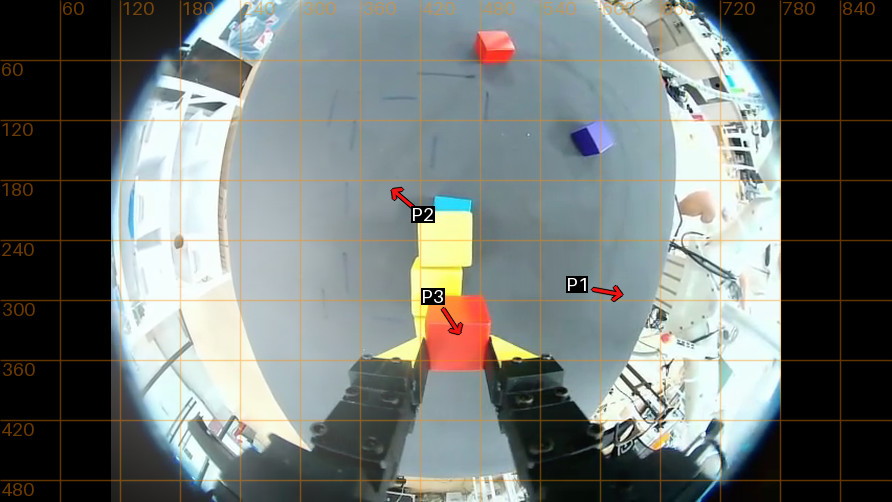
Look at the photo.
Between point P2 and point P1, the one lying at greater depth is point P1.
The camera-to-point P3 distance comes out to 99 mm.
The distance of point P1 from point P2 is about 318 mm.
